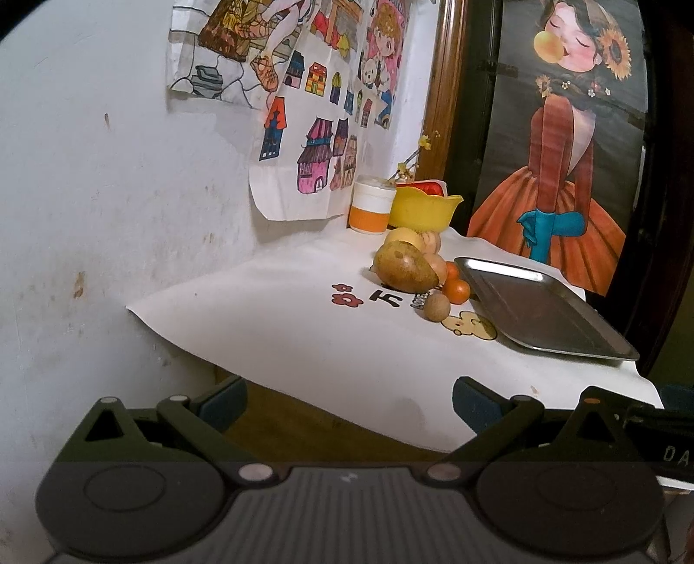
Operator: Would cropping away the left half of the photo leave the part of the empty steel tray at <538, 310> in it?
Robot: Yes.
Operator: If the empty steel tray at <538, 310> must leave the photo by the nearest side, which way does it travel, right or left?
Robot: Right.
